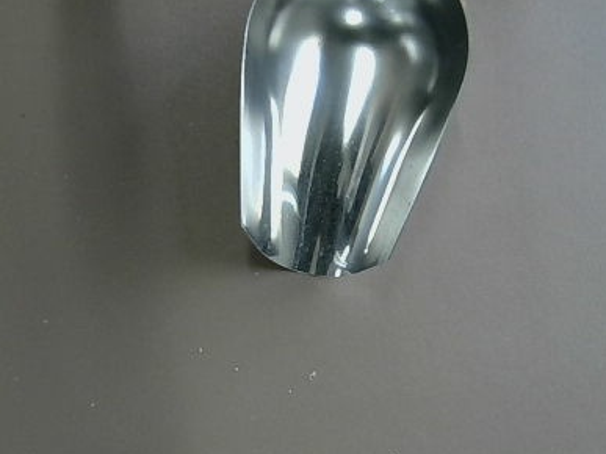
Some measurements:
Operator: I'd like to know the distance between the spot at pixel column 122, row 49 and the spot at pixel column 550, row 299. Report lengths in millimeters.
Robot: 237 mm.
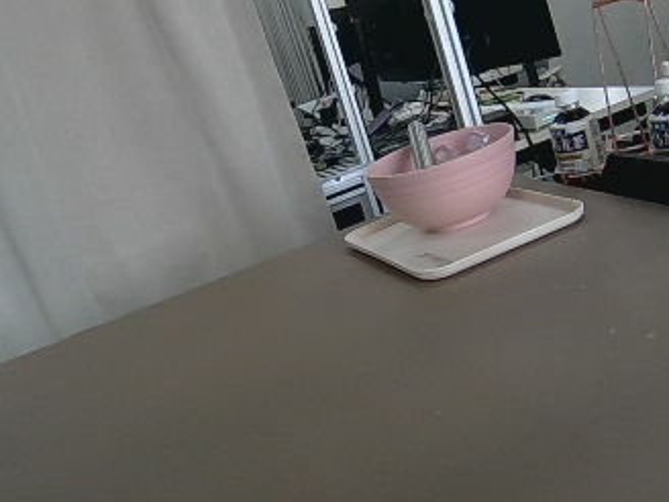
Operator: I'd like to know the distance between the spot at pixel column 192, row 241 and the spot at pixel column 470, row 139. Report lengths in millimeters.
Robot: 796 mm.
